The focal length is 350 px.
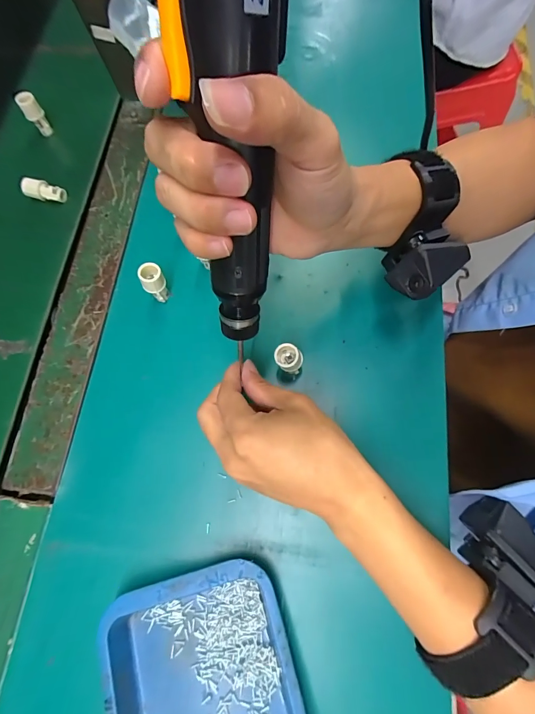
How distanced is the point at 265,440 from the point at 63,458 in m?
0.190

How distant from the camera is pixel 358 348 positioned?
1.019ft

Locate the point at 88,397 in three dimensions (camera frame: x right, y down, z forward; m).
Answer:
(-0.155, 0.035, 0.306)

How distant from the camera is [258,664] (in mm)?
240

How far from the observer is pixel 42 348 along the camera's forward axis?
12.91 inches

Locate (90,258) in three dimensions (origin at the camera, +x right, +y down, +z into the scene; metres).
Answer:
(-0.177, -0.098, 0.352)

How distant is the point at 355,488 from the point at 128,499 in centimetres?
18.1

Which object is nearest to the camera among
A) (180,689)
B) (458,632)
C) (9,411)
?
(458,632)

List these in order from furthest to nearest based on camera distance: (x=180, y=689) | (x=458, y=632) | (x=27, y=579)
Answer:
(x=27, y=579) > (x=180, y=689) > (x=458, y=632)

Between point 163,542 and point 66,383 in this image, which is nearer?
point 163,542

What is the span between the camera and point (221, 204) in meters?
0.152

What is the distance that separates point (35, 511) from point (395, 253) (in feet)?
1.121

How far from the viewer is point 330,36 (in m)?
0.447

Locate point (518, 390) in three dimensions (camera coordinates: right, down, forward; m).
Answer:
(0.209, 0.028, 0.293)

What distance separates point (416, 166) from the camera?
0.222 meters

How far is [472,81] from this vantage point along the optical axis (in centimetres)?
72.9

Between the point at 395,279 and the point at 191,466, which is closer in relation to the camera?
the point at 395,279

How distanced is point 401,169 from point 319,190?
0.299 feet

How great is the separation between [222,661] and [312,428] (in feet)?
0.578

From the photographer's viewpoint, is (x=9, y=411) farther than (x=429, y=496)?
Yes

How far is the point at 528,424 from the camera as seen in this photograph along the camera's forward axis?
0.913 feet

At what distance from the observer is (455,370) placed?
0.368 metres

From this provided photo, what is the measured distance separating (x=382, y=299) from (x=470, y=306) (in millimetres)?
98
